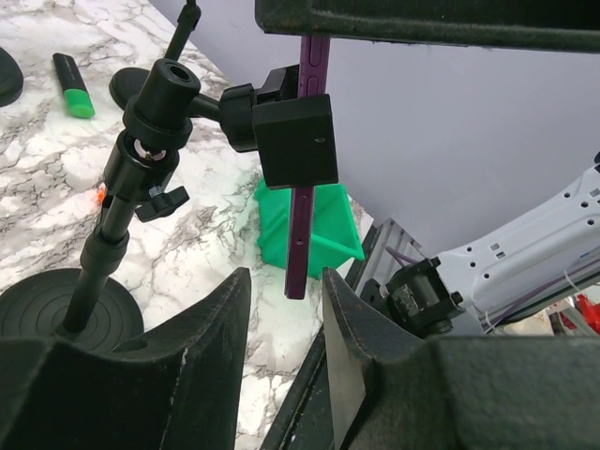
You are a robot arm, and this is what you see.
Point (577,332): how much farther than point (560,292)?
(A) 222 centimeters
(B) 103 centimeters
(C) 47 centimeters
(C)

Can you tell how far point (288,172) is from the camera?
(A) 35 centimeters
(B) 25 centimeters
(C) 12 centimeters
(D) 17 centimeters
(C)

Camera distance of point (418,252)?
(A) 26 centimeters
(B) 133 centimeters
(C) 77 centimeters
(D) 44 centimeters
(C)

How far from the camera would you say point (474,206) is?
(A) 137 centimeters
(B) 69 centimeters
(B)

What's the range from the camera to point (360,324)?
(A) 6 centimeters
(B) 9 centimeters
(B)

